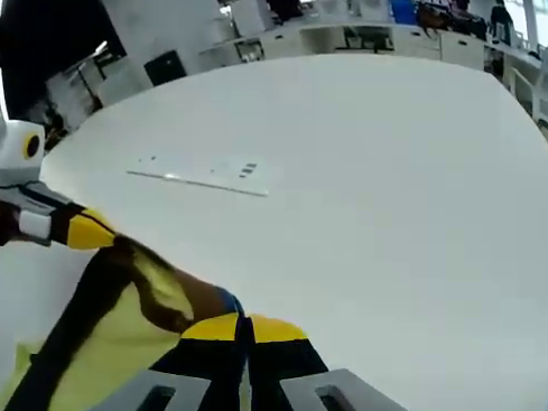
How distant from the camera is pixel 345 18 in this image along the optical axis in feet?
4.607

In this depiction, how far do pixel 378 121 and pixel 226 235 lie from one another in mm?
245

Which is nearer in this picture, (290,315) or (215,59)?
(290,315)

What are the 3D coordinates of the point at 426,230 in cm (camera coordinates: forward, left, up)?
(16.5, -12.5, -1.9)

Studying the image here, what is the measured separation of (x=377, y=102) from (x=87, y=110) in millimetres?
6077

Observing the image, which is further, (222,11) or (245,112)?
(222,11)

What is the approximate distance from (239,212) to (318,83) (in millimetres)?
351

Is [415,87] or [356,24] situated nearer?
[415,87]

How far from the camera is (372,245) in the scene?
17.0 centimetres

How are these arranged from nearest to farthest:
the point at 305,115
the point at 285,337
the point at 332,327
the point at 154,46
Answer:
the point at 285,337, the point at 332,327, the point at 305,115, the point at 154,46

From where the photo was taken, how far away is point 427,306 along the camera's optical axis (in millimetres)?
125

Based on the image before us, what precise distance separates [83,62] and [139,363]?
5.999m

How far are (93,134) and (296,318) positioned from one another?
1.076 meters

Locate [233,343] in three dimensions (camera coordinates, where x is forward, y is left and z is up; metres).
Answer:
(0.076, 0.014, -0.051)

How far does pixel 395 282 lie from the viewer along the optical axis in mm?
145

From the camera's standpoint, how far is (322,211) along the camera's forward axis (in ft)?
0.673

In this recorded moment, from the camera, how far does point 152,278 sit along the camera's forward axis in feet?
0.549

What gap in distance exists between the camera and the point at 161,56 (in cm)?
201.6

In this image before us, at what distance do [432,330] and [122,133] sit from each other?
30.22 inches

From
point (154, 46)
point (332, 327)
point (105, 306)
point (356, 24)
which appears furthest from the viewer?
point (154, 46)

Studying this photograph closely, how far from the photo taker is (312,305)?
0.492ft

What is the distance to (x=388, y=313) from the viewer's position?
132 mm

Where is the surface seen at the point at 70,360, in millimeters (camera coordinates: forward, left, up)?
(132, 200, -158)
